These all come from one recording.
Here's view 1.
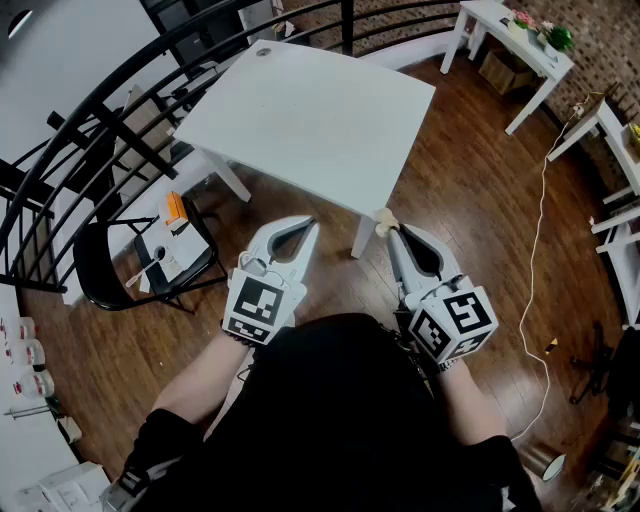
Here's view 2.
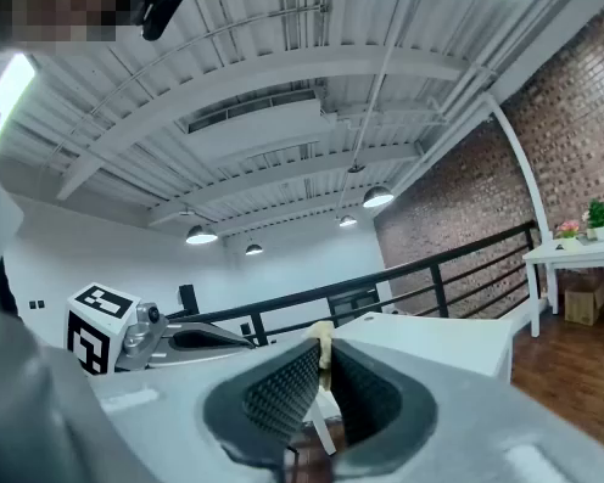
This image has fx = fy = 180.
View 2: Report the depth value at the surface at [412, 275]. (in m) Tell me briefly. Around 4.41 m.
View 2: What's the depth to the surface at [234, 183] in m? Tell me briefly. About 3.14 m.
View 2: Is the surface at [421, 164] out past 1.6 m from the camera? Yes.
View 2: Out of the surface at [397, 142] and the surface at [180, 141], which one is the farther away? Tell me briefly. The farther one is the surface at [397, 142].
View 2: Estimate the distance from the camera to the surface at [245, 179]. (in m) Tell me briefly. I'd estimate 3.13 m.
